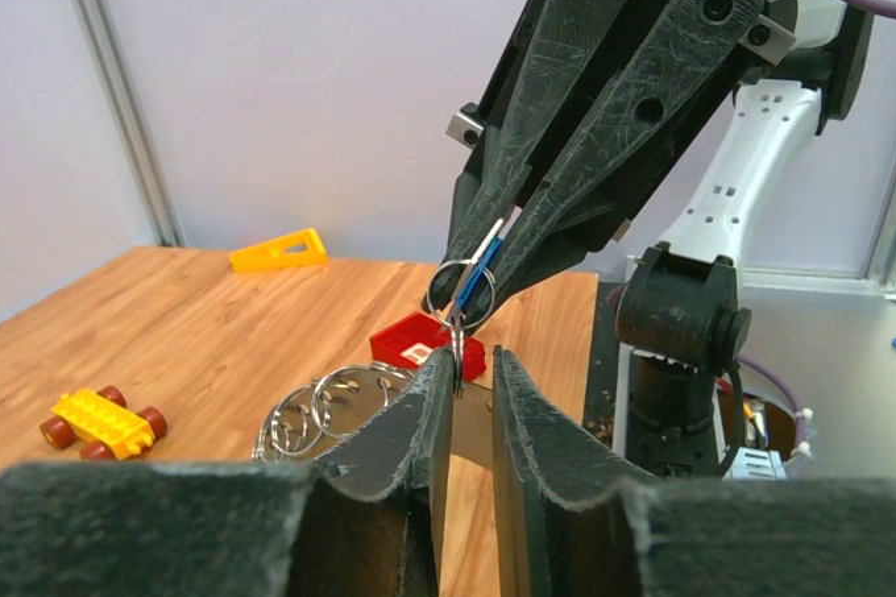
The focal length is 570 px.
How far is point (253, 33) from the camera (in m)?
0.74
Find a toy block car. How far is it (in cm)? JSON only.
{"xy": [94, 419], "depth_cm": 47.3}
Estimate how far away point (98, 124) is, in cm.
79.7
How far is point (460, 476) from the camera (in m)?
0.44
